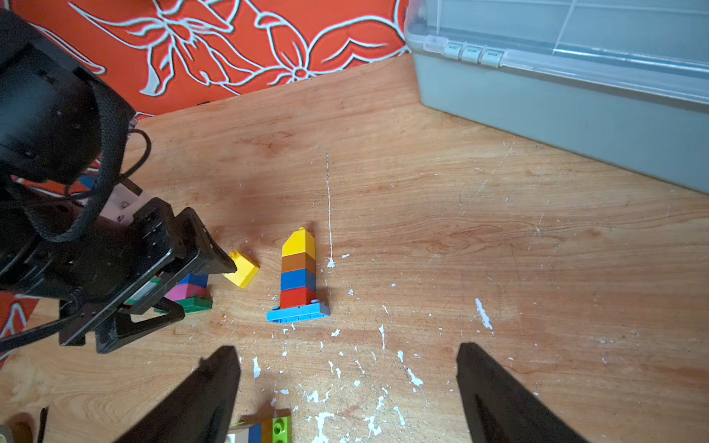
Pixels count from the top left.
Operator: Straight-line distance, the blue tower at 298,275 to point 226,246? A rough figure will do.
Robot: 159mm.
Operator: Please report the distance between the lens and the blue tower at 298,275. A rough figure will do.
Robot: 293mm.
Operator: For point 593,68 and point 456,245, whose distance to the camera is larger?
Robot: Point 456,245.
